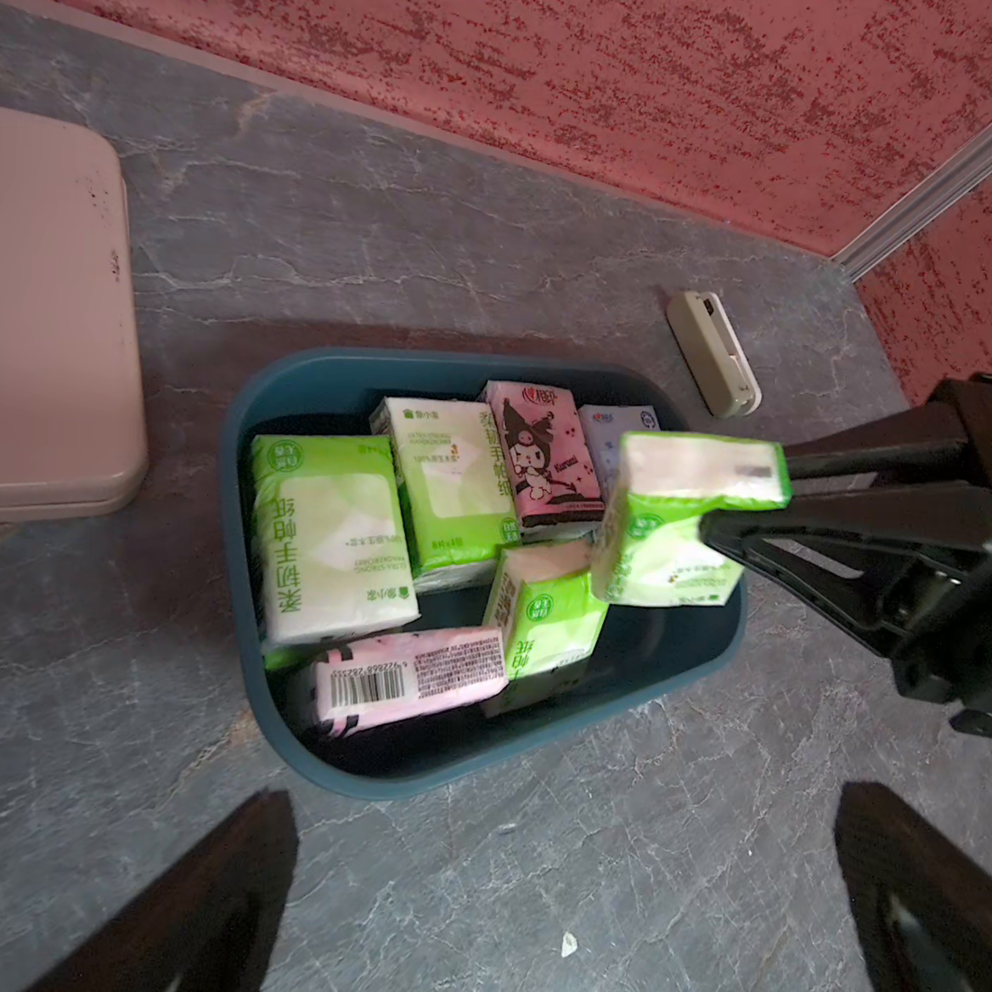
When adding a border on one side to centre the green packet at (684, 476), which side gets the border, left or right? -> right
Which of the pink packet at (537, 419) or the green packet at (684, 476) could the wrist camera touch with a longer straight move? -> the pink packet
